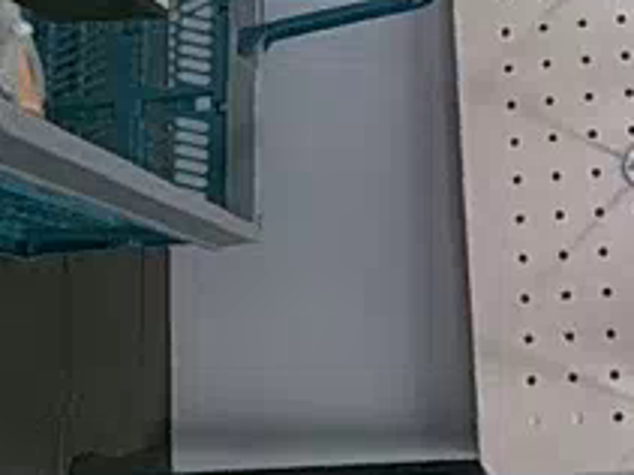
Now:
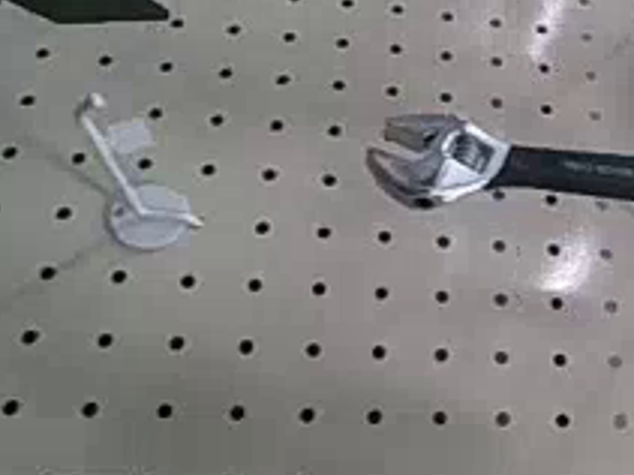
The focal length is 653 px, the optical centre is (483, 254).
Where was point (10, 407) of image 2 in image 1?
[606, 291]
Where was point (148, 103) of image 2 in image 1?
[622, 86]
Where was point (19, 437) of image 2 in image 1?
[615, 307]
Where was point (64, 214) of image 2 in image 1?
[596, 173]
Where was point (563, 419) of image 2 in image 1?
out of view
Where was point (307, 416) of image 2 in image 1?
out of view
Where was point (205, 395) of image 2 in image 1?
out of view
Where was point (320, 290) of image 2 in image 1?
out of view
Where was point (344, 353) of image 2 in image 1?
out of view
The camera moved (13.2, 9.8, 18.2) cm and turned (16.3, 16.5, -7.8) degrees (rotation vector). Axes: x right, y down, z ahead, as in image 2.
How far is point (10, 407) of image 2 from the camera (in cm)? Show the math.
In image 1: (606, 291)
Lens distortion: too large to triangulate
Depth ≈ 26.0 cm
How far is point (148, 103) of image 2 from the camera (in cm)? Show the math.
In image 1: (622, 86)
Lens distortion: small
Corrected for the turn = (622, 86) rotated by (-16.3, -16.5, 7.8) degrees = (438, 284)
Shift in x = 438 - 148 = 290 px
Pixels from centre = 438 - 483 = -45 px
Depth = (focal length · move right - pixels from centre · move ahead) / shift = (653 · 13.2 - (-45) · 18.2) / 290 = (8619.6 - (-819)) / 290 = 9438.6 / 290 = 32.5 cm
